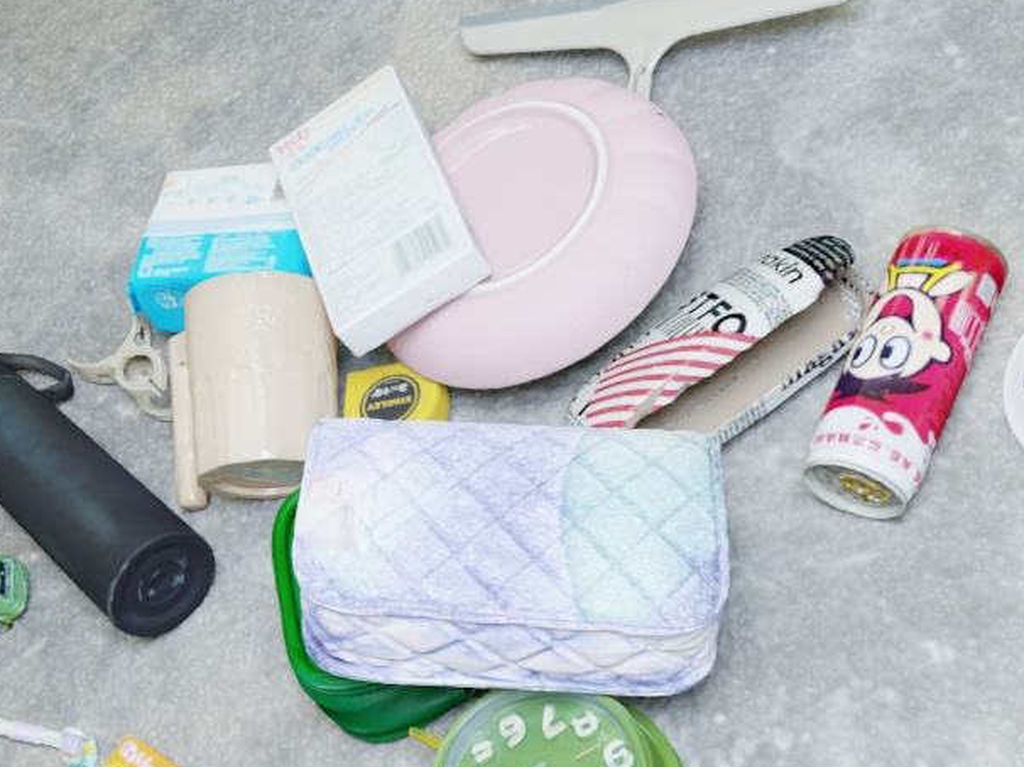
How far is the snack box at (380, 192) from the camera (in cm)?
82.7
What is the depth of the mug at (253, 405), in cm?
85.9
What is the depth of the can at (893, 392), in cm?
72.6
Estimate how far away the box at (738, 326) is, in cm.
77.8
